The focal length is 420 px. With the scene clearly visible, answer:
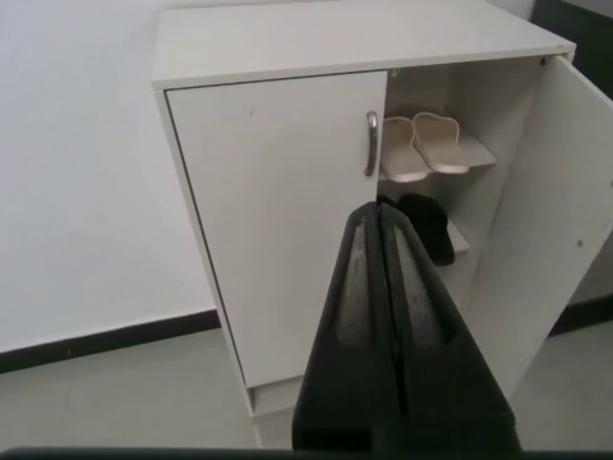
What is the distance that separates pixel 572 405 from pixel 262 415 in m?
0.814

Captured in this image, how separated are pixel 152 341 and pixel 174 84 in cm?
91.1

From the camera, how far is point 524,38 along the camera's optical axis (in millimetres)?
572

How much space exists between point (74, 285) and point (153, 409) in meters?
0.361

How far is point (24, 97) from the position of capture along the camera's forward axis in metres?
0.763

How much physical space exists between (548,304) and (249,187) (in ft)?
1.745

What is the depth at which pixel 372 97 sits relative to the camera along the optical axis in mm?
545

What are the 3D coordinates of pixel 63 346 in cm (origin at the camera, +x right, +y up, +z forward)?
(-62.9, -30.5, 114.7)

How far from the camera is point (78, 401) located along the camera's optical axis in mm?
1103

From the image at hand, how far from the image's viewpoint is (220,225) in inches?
24.36

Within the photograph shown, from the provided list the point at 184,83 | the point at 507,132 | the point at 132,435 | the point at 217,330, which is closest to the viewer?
the point at 184,83

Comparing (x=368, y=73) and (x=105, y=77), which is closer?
(x=368, y=73)

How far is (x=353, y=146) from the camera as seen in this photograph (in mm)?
586

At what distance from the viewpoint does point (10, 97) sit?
75.9cm

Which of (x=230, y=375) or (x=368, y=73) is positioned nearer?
(x=368, y=73)

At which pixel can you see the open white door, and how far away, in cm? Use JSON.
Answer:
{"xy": [575, 205], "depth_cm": 57.9}

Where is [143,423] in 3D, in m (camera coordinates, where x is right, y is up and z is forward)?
(-0.395, -0.474, 1.058)

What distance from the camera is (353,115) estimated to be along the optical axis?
0.555m
